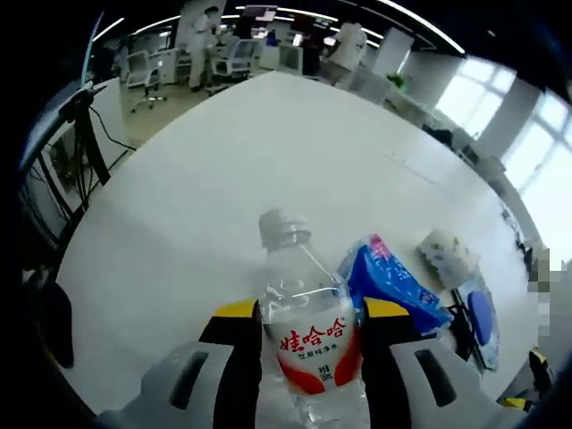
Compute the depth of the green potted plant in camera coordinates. 238.1 centimeters
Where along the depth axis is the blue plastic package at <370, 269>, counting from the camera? 16.2 centimeters
